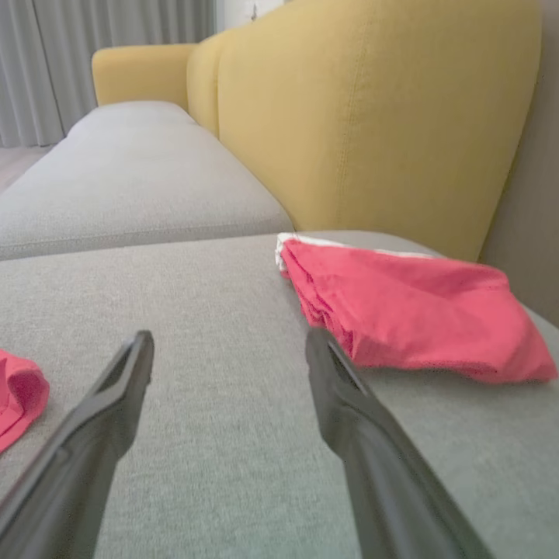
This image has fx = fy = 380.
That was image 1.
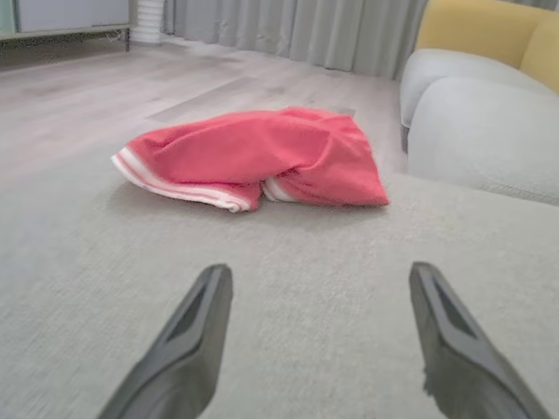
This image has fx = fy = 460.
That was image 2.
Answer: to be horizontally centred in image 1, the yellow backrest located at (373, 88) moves left.
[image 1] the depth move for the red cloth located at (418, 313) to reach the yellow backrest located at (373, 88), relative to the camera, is farther
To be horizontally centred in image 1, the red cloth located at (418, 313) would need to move left.
